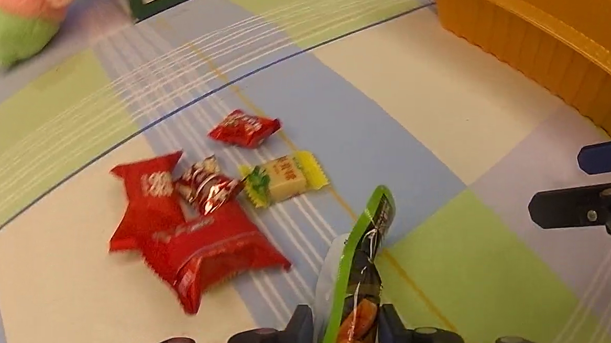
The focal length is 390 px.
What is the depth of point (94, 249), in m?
0.195
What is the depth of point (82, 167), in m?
0.226
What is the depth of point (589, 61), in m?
0.225
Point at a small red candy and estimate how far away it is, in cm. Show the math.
Position in the image: (245, 130)
Opposite edges: (240, 146), (249, 113)
Apparent span = √((249 − 240)² + (146 − 113)²) = 34 px
True span ≈ 2.1 cm
Depth = focal length × true span ÷ apparent span = 390 × 2.1 ÷ 34 = 24.1 cm
